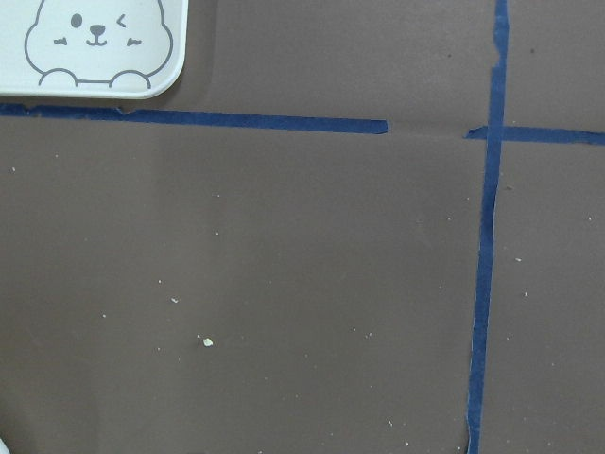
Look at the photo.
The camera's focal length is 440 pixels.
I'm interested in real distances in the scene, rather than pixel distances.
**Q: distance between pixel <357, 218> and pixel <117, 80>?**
Around 204 mm.

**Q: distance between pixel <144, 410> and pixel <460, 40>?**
Around 347 mm.

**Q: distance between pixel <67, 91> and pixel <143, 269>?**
Around 143 mm.

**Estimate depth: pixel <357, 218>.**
Around 307 mm.

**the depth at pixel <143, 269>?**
Around 321 mm.

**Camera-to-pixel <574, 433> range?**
Around 290 mm.

